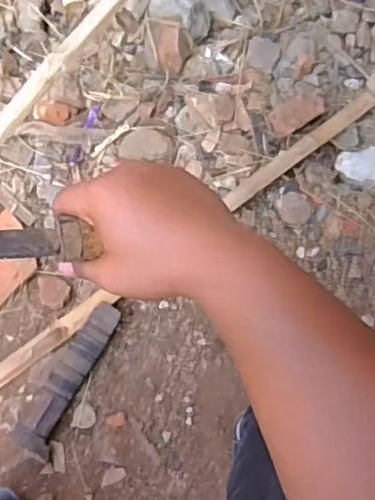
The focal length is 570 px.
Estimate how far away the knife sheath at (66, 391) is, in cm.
83.1
